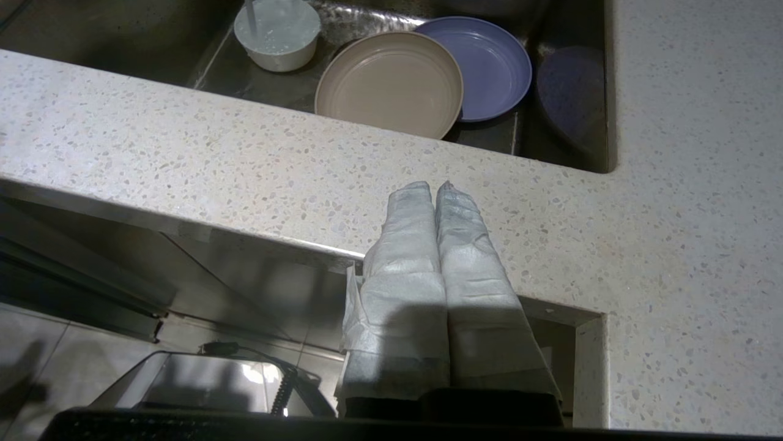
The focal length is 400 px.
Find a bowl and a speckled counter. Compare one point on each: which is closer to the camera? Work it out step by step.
Bowl: at (278, 33), depth ≈ 54.9 cm
Speckled counter: at (244, 166), depth ≈ 25.5 cm
Depths: 25.5 < 54.9
Answer: speckled counter
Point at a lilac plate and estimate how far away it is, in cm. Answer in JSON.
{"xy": [496, 67], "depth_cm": 55.5}
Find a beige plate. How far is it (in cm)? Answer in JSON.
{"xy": [388, 83], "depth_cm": 51.9}
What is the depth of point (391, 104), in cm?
50.8
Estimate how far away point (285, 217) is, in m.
0.242
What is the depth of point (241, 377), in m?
0.725
